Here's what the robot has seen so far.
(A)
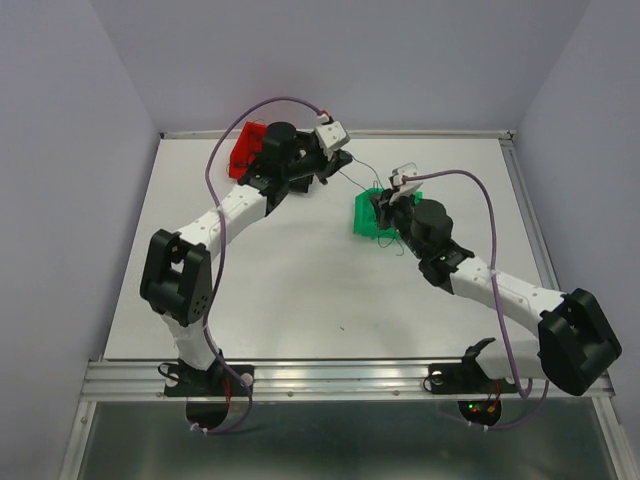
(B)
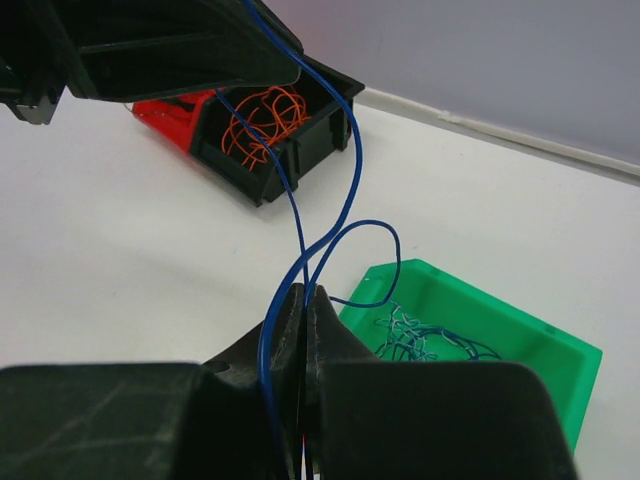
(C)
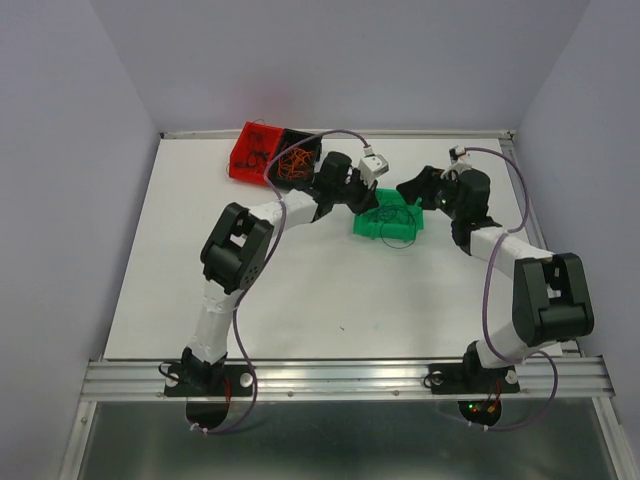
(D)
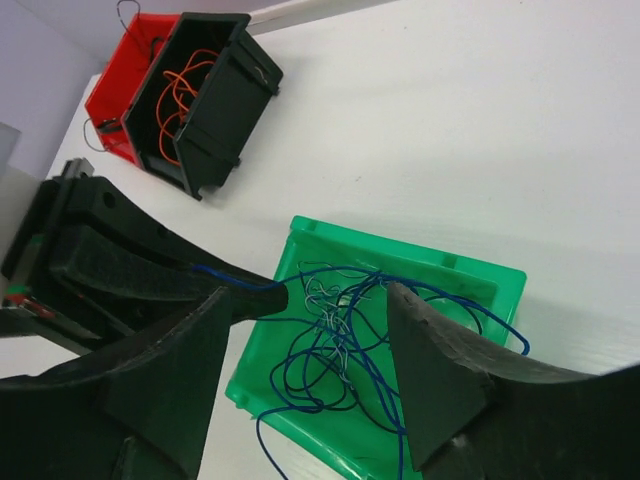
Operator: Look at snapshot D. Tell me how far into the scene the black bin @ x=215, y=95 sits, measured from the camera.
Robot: Looking through the camera, the black bin @ x=215, y=95 is about 37.7 cm away.
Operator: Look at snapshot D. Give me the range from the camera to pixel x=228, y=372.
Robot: The camera depth at pixel x=228, y=372 is 34.5 cm.
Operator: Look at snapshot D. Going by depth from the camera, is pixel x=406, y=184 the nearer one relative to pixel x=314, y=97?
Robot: Yes.
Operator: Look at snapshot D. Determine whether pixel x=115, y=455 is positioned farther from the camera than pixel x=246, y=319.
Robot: No.
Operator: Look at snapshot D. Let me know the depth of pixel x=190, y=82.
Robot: The distance from the camera to pixel x=190, y=82 is 45.5 cm.
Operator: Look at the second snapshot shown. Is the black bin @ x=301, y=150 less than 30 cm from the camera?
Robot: No.
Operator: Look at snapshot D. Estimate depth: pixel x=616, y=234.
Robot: The range from the camera to pixel x=616, y=234 is 22.6 cm.
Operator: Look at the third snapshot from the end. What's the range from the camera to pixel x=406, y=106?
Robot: Pixel x=406, y=106 is at a depth of 55.6 cm.
